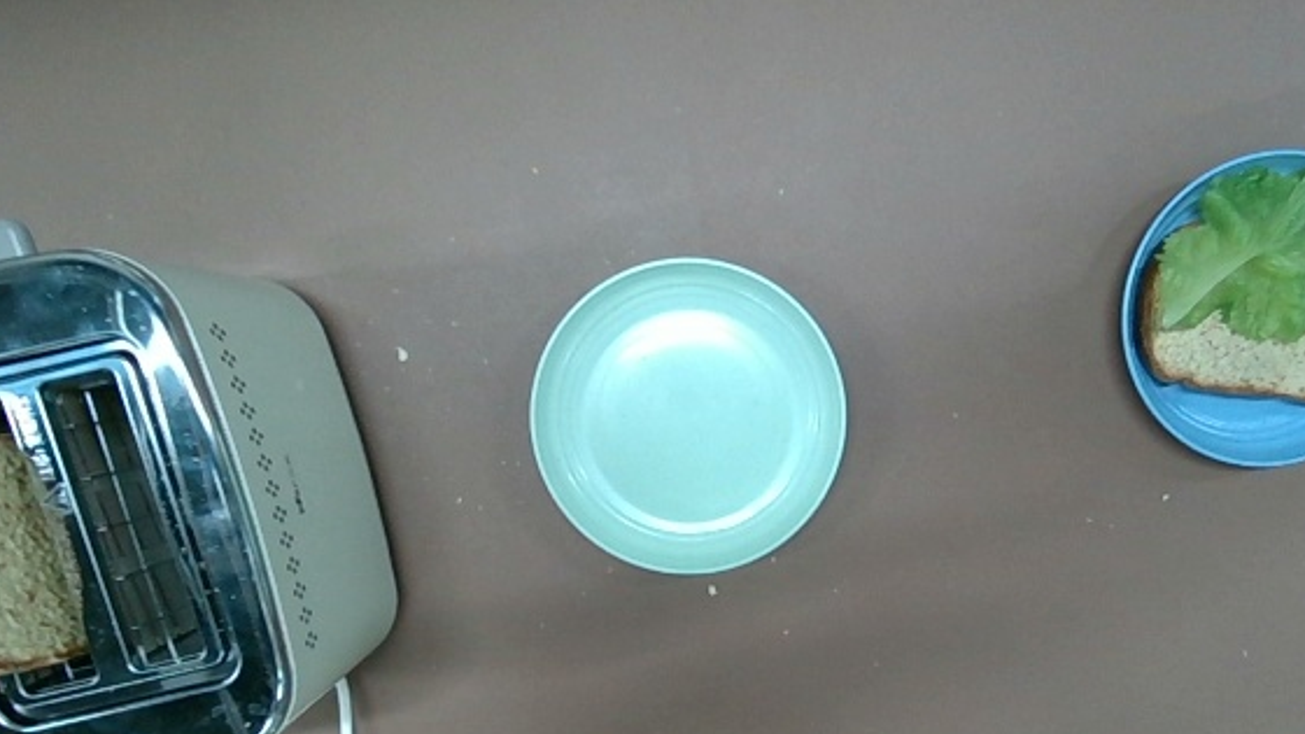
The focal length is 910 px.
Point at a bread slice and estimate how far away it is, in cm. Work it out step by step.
Position in the image: (24, 567)
Edge pixels: (29, 462), (29, 667)
Apparent size = 667 − 462 = 205 px
Real size ≈ 9.4 cm
Depth = focal length × real size ÷ apparent size = 910 × 9.4 ÷ 205 = 41.7 cm
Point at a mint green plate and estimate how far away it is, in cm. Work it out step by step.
Position in the image: (686, 411)
Edge pixels: (688, 259), (688, 574)
Apparent size = 574 − 259 = 315 px
Real size ≈ 19.9 cm
Depth = focal length × real size ÷ apparent size = 910 × 19.9 ÷ 315 = 57.5 cm
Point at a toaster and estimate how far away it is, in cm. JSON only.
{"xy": [173, 399], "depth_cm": 40.4}
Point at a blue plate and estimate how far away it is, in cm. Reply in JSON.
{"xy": [1236, 432], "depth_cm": 58.8}
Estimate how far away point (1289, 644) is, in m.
0.622
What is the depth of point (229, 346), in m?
0.439
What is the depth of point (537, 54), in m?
0.556
